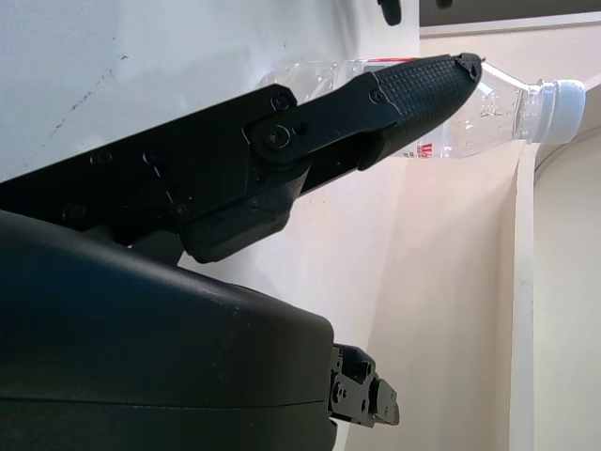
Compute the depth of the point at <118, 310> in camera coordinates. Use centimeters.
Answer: 5.2 centimeters
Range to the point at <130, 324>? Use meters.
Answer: 0.053 meters
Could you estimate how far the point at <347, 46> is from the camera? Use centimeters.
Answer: 33.2 centimeters
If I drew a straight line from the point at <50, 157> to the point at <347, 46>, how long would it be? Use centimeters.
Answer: 28.8 centimeters
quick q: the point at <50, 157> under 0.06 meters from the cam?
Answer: no
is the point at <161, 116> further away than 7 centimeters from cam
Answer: yes
